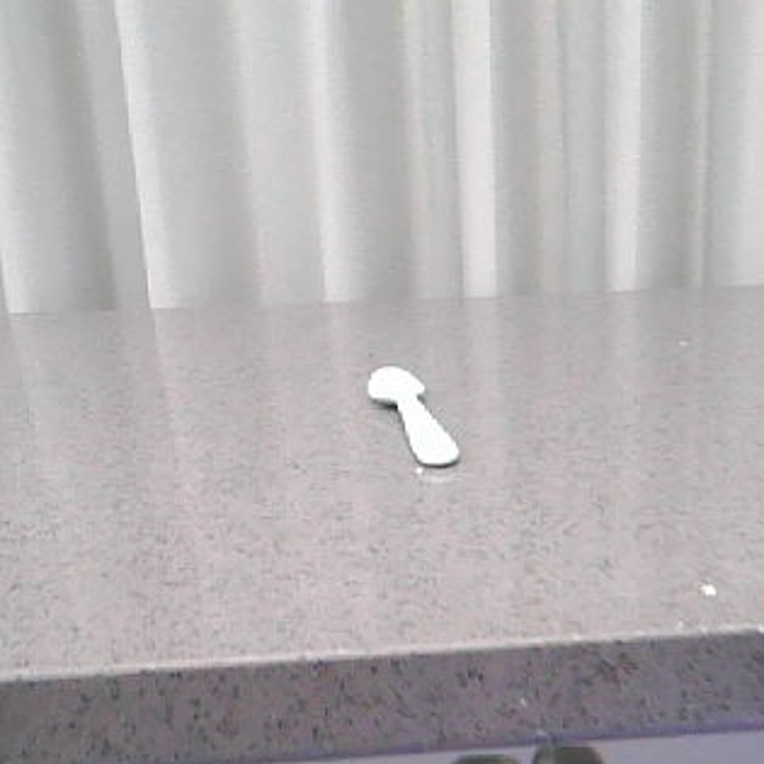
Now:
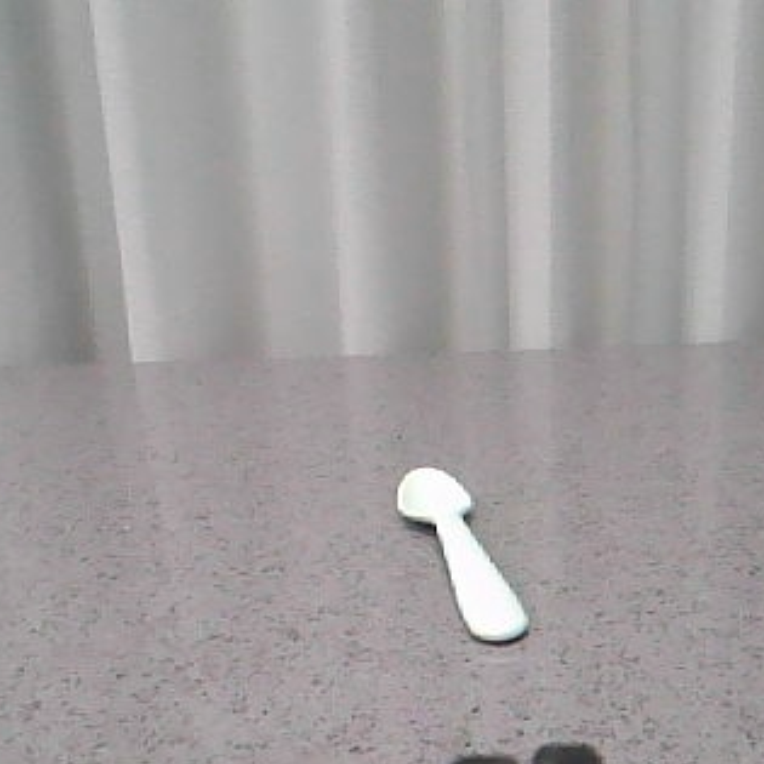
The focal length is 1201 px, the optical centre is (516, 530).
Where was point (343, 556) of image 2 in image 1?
[328, 424]
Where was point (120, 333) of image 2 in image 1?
[140, 286]
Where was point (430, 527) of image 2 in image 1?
[393, 406]
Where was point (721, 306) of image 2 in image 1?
[636, 261]
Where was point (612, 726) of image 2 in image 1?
[511, 505]
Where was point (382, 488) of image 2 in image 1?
[357, 385]
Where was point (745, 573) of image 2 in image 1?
[619, 429]
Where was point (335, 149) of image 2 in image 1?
[317, 132]
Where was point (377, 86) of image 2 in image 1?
[350, 80]
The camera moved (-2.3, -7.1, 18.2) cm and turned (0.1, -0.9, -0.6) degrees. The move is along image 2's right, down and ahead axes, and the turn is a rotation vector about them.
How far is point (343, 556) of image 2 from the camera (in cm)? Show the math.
Match in image 1: (328, 424)
Lens distortion: small
Without the rotation = (328, 424) rotated by (-0.1, 0.9, 0.6) degrees = (348, 424)
Disparity in y = 424 − 556 = -132 px
Pixels from centre = 424 − 530 = -106 px
Depth = (focal length × move down − pixels from centre × move ahead) / disparity = (1201 × (-7.1) − (-106) × 18.2) / (-132) = (-8527.1 − (-1929.2)) / (-132) = -6597.9 / (-132) = 50.0 cm
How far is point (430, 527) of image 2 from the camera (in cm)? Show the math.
Match in image 1: (393, 406)
Lens distortion: small
Without the rotation = (393, 406) rotated by (-0.1, 0.9, 0.6) degrees = (413, 407)
Disparity in y = 407 − 527 = -120 px
Pixels from centre = 407 − 530 = -123 px
Depth = (focal length × move down − pixels from centre × move ahead) / disparity = (1201 × (-7.1) − (-123) × 18.2) / (-120) = (-8527.1 − (-2238.6)) / (-120) = -6288.5 / (-120) = 52.4 cm
